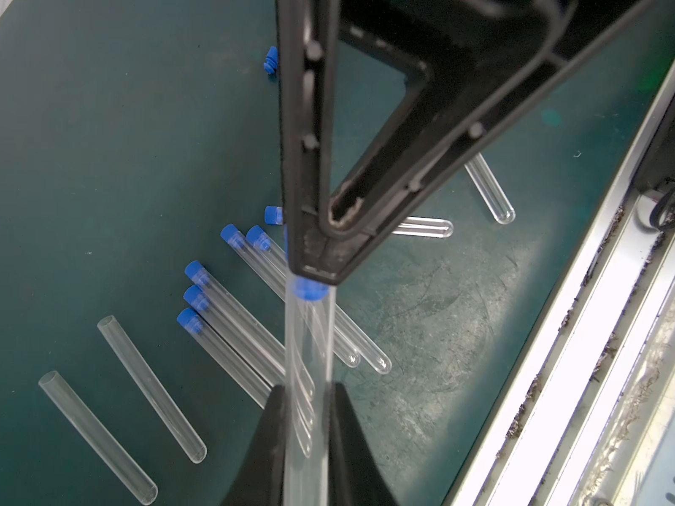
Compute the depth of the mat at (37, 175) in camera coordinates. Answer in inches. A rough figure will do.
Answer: about 11 in
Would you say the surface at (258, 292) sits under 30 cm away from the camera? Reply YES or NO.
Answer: YES
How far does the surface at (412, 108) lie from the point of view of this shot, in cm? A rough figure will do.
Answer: about 7 cm
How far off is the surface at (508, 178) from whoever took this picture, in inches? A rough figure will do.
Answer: about 10 in
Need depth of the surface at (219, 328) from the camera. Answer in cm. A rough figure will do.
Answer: about 24 cm
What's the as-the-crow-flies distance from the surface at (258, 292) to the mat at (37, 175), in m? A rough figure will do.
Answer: about 0.29 m
